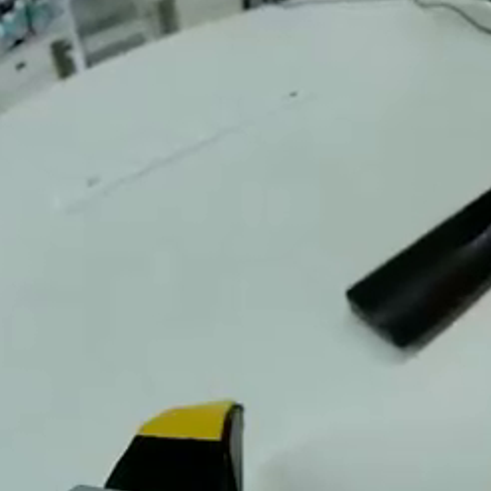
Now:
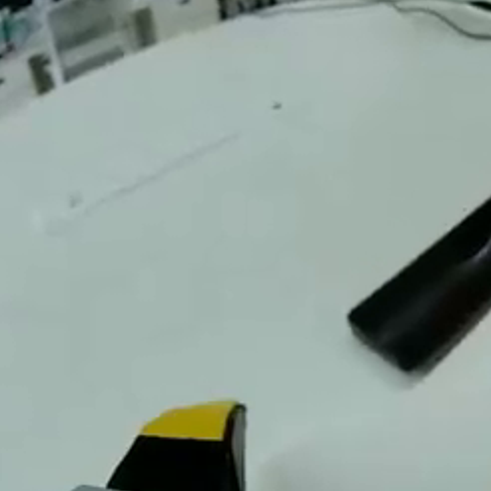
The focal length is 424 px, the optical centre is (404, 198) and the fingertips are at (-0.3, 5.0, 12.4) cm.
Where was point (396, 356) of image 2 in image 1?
[391, 333]
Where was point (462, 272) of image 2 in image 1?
[460, 257]
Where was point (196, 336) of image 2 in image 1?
[202, 317]
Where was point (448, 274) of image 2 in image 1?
[446, 258]
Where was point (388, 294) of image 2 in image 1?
[386, 274]
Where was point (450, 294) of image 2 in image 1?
[447, 278]
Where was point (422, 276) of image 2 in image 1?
[420, 259]
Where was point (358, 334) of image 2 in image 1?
[355, 310]
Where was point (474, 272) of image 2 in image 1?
[472, 257]
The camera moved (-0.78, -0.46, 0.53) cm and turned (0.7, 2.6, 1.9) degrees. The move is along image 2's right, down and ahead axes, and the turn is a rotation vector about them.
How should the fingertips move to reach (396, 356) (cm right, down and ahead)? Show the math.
Match in image 1: (391, 333)
Lens distortion: small
Without the rotation = (391, 333) rotated by (-0.7, -2.6, -1.9) degrees = (376, 340)
Shift in x = 376 - 396 = -20 px
Pixels from centre = 376 - 404 = -28 px
Depth = (focal length · move right - pixels from centre · move ahead) / shift = (424 · (-0.78) - (-28) · 0.53) / (-20) = (-330.72 - (-14.84)) / (-20) = -315.88 / (-20) = 15.8 cm
Right of the camera ≈ -0.3 cm
Down from the camera ≈ 6.2 cm
From the fingertips = (right, down, depth) - fingertips = (-0.3, 6.2, 15.8) - (-0.3, 5.0, 12.4) = (0.0, 1.2, 3.4) cm
Between the fingers? no
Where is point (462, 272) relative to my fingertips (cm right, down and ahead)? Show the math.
Match in image 1: (460, 257)
Lens distortion: small
Without the rotation = (460, 257) rotated by (-0.7, -2.6, -1.9) degrees = (443, 260)
Shift in x = 443 - 462 = -19 px
Pixels from centre = 443 - 404 = 39 px
Depth = (focal length · move right - pixels from centre · move ahead) / shift = (424 · (-0.78) - 39 · 0.53) / (-19) = (-330.72 - 20.67) / (-19) = -351.39 / (-19) = 18.5 cm
Right of the camera = (x - centre x) · depth / focal length = (462 - 404) · 18.5 / 424 = 2.5 cm
Down from the camera = (y - centre y) · depth / focal length = (272 - 198) · 18.5 / 424 = 3.2 cm
From the fingertips = (right, down, depth) - fingertips = (2.5, 3.2, 18.5) - (-0.3, 5.0, 12.4) = (2.8, -1.8, 6.1) cm
Between the fingers? no
